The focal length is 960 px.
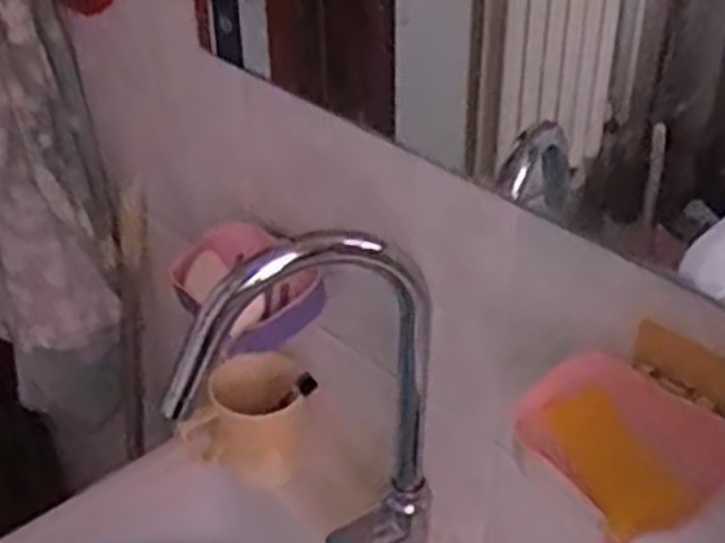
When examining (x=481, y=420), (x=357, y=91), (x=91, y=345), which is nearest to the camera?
(x=481, y=420)

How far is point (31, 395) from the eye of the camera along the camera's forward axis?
123.7 centimetres

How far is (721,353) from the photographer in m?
0.571

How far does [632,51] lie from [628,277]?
1.815 meters

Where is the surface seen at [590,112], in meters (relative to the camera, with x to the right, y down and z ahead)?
(0.540, -0.378, 2.253)

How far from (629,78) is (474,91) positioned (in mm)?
519

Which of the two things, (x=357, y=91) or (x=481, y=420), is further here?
(x=357, y=91)

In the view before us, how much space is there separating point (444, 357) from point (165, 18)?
469 mm

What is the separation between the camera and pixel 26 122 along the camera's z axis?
1.000 meters

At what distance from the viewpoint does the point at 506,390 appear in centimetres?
72.6

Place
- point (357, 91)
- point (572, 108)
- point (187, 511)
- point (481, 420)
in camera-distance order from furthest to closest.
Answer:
point (572, 108)
point (357, 91)
point (187, 511)
point (481, 420)

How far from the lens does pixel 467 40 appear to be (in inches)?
77.05

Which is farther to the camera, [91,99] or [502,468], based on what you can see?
[91,99]

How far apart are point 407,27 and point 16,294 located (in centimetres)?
102.0

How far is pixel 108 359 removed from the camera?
47.36 inches

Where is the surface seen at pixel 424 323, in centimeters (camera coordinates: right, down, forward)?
(4.6, 3.8, 71.1)

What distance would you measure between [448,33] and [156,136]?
0.998 meters

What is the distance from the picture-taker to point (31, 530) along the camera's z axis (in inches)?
36.03

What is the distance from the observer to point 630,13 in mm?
2189

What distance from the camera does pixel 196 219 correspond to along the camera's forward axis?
1094 mm

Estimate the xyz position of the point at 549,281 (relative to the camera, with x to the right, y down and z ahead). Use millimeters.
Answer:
(127, 7, 648)

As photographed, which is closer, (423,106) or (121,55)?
(121,55)

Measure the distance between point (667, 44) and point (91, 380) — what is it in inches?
65.67
